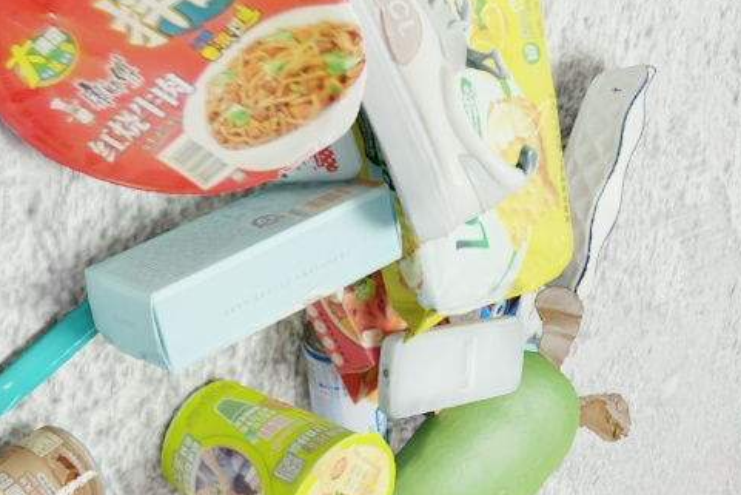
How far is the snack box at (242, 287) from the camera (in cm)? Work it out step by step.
Edges: (98, 335), (392, 203)
Actual size ≈ 18.6 cm
Apparent size = √((392 - 98)² + (335 - 203)²) = 322 px
Focal length ≈ 1410 px
Depth = focal length · actual size / apparent size = 1410 · 18.6 / 322 = 81.4 cm
